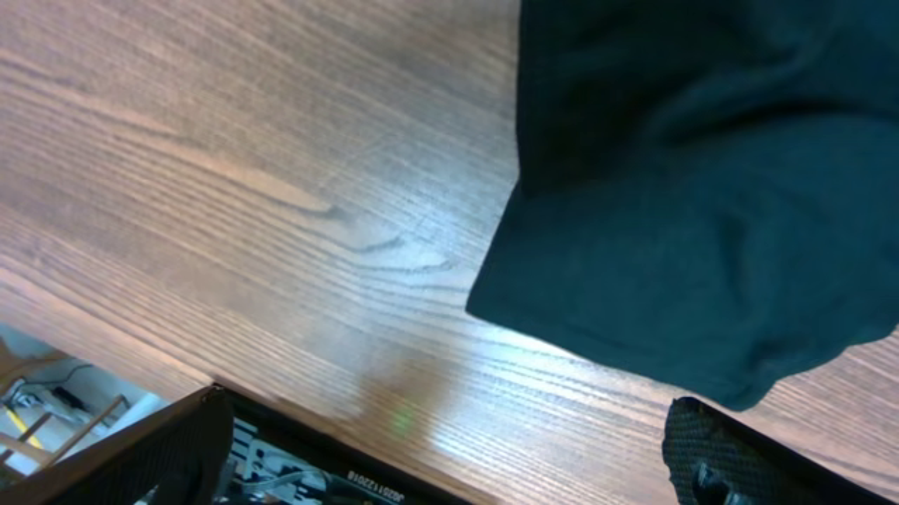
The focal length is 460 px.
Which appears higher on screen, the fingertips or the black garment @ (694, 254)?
The black garment @ (694, 254)

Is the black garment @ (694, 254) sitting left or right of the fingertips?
Right

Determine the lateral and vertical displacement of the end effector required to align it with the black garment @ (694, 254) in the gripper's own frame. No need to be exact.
Right 11 cm, down 2 cm

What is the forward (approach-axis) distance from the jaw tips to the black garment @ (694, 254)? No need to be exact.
12 cm

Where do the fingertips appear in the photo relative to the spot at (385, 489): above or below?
Above

